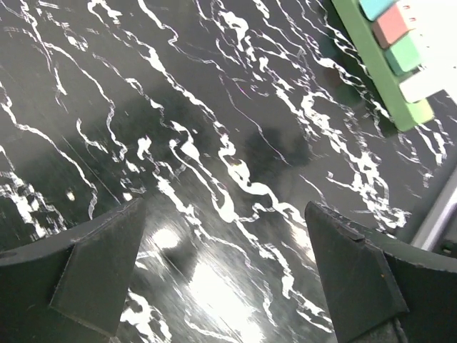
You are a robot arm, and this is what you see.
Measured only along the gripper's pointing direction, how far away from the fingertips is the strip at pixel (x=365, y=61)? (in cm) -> 32.0 centimetres.
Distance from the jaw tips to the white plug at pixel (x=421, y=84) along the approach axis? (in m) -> 0.244 metres.
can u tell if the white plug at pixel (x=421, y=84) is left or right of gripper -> Right.
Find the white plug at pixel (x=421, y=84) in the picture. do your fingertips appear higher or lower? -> Lower.
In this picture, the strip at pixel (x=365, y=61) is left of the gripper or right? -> Right.
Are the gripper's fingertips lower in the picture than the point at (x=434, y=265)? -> No.
